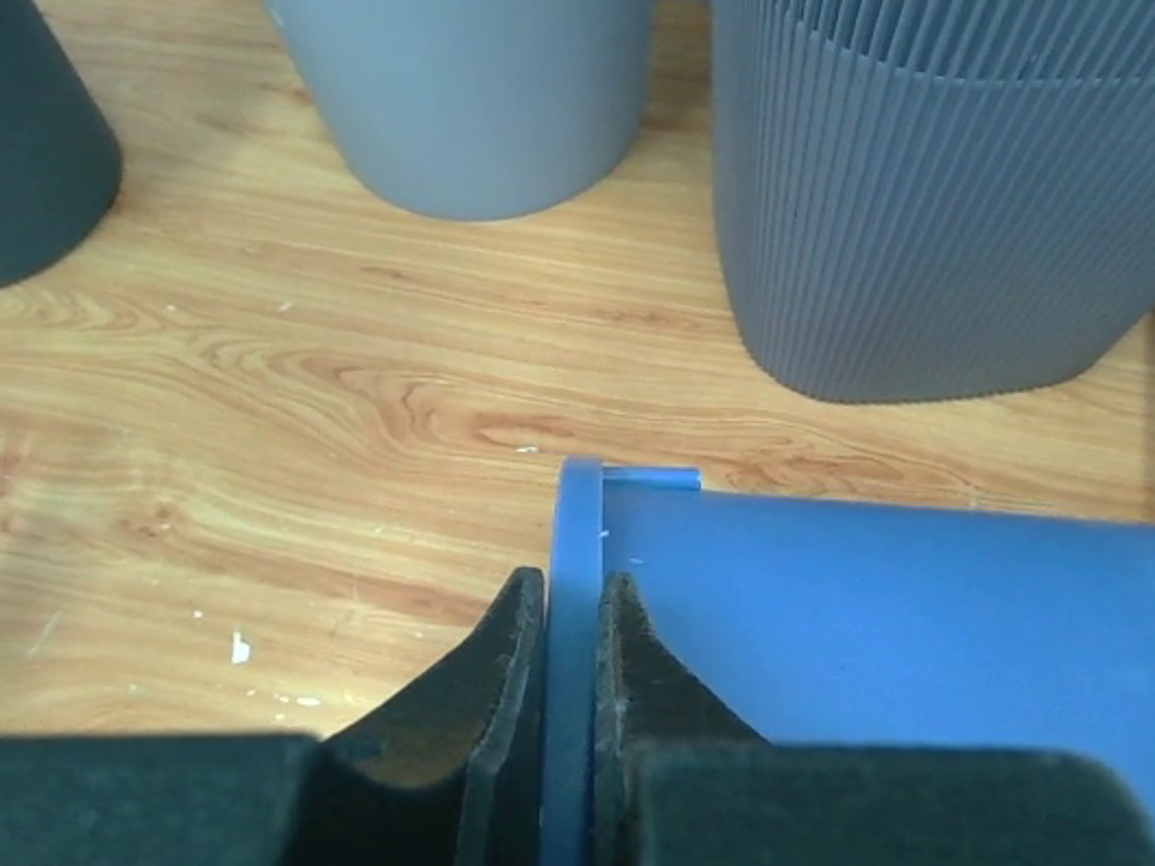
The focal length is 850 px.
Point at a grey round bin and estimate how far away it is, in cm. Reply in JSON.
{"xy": [477, 90], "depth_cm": 40.0}
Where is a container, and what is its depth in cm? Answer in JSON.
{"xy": [1147, 651], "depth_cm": 14.5}
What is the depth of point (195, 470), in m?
0.419
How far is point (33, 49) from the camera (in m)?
0.427
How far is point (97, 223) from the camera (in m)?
0.492
